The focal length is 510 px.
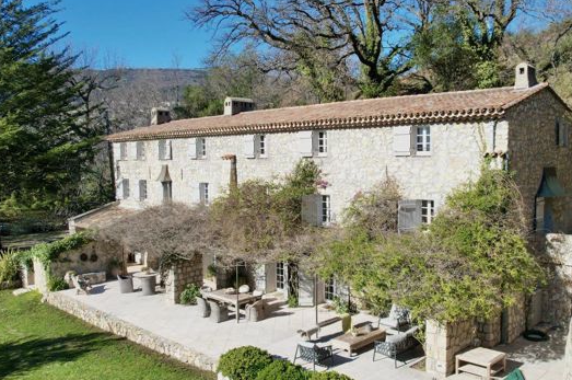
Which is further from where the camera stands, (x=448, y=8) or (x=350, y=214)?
(x=448, y=8)

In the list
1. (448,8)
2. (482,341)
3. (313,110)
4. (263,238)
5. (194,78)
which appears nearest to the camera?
(482,341)

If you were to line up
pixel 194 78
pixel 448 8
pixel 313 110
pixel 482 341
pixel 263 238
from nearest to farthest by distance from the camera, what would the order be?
1. pixel 482 341
2. pixel 263 238
3. pixel 313 110
4. pixel 448 8
5. pixel 194 78

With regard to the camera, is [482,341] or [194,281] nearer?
[482,341]

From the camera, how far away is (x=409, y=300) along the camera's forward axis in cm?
1323

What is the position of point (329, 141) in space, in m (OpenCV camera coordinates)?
(1.77, -1.93, 20.62)

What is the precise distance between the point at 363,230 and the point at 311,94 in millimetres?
25026

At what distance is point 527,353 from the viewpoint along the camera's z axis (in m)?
15.1

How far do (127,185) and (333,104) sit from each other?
51.9 feet

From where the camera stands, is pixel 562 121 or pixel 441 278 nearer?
pixel 441 278

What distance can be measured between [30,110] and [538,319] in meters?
31.3

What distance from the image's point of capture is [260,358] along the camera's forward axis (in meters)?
14.0

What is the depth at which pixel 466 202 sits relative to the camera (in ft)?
51.2

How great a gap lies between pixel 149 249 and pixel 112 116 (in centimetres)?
5121

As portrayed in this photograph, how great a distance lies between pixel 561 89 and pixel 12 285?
36.8 m

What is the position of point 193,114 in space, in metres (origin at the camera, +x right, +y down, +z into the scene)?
(-8.66, -7.01, 47.90)

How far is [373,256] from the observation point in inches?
572

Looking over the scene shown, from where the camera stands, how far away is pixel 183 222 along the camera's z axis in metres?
21.3

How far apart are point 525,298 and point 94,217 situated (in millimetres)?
24146

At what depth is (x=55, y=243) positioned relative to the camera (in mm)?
25425

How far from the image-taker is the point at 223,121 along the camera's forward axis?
88.3ft

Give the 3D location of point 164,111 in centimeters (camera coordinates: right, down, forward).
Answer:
(-820, -530, 3476)

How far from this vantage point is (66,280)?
25.3 metres
